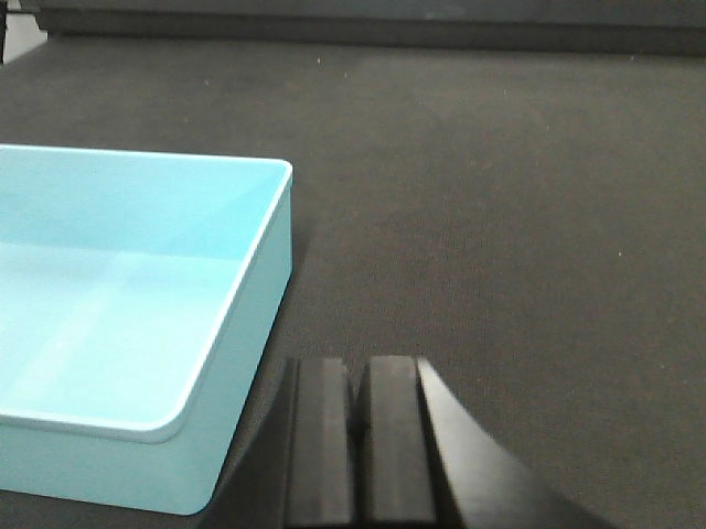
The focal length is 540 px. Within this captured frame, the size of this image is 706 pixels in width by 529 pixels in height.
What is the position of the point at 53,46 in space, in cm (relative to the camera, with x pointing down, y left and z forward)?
(-35.8, 53.4, 98.3)

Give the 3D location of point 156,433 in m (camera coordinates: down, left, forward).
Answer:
(0.084, 0.087, 0.245)

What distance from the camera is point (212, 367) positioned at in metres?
0.288

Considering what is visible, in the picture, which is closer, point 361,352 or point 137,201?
point 361,352

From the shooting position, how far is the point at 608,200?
54.2 centimetres

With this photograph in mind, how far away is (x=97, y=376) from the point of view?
1.258ft

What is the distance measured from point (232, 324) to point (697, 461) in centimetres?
28.6

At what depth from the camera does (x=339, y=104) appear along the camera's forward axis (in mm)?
745

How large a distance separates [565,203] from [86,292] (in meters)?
0.444

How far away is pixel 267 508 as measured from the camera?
7.2 cm

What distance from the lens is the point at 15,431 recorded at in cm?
26.1

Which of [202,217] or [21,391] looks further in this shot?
[202,217]

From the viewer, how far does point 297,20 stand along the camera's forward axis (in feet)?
2.998

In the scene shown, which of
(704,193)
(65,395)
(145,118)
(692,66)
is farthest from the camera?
(692,66)

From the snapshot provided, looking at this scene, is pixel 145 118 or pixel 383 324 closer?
pixel 383 324

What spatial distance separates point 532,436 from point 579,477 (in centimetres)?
3.4

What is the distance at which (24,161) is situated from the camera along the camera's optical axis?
0.446m

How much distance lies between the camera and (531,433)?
344mm

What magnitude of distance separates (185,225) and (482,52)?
0.610 m

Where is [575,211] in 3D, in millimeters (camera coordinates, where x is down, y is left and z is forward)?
(-34, -215, 529)

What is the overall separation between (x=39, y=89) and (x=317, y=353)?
0.692 metres

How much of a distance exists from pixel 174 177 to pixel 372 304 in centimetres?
18.9

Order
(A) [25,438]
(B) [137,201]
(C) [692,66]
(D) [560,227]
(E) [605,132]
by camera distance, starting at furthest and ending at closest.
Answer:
(C) [692,66]
(E) [605,132]
(D) [560,227]
(B) [137,201]
(A) [25,438]
